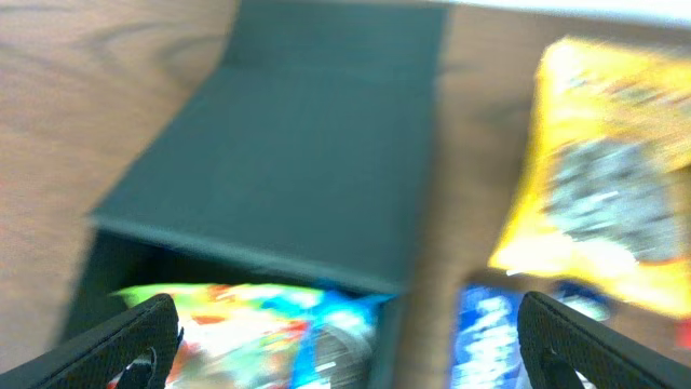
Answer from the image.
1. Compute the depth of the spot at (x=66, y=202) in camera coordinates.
roughly 12.6 inches
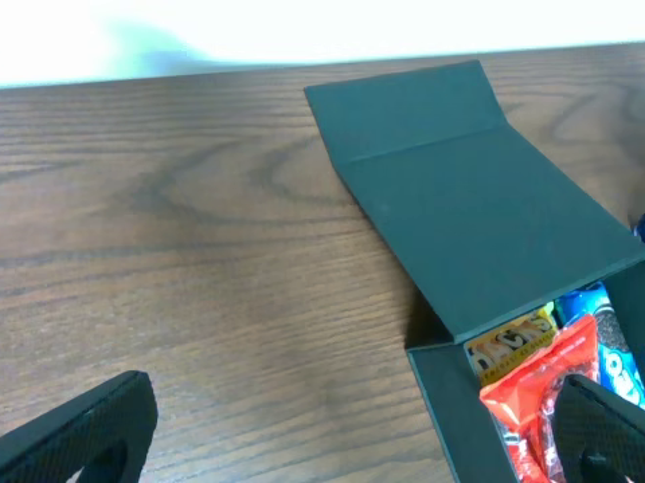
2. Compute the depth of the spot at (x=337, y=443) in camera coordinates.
roughly 12.5 inches
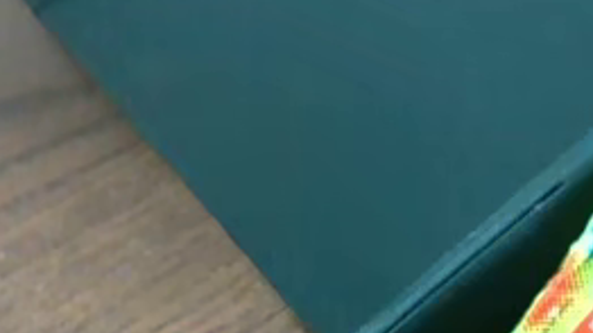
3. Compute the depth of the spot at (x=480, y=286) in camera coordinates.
roughly 10.4 inches
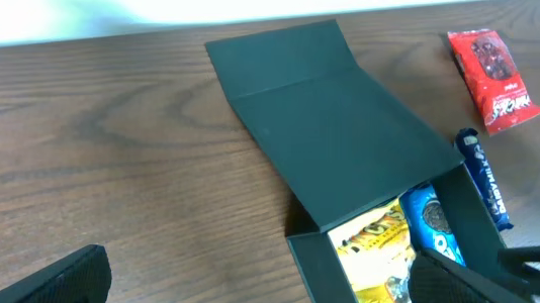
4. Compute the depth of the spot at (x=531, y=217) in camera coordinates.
roughly 19.5 inches
